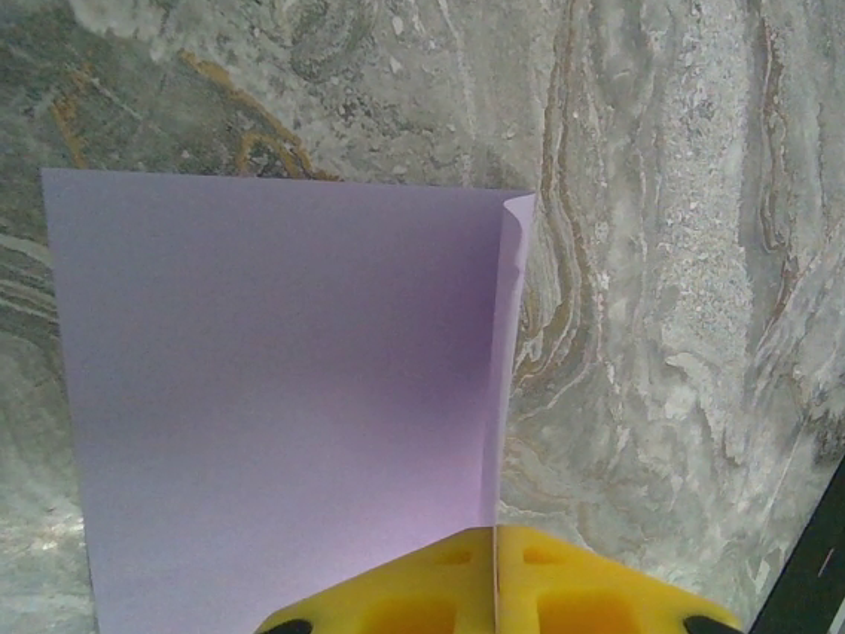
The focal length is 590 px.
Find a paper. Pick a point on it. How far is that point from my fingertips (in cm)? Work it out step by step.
Where the fingertips would meet: pixel (491, 556), depth ≈ 9.3 cm
Paper: pixel (289, 347), depth ≈ 11.0 cm
Forward = object depth - fingertip depth = 11.0 - 9.3 = 1.7 cm
Right of the fingertips ≈ -3.8 cm
Down from the fingertips ≈ -3.3 cm
Total distance = √(forward² + right² + down²) = √(1.7² + (-3.8)² + (-3.3)²) = 5.3 cm
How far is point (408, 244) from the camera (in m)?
0.12
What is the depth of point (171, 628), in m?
0.11
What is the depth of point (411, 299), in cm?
12.5
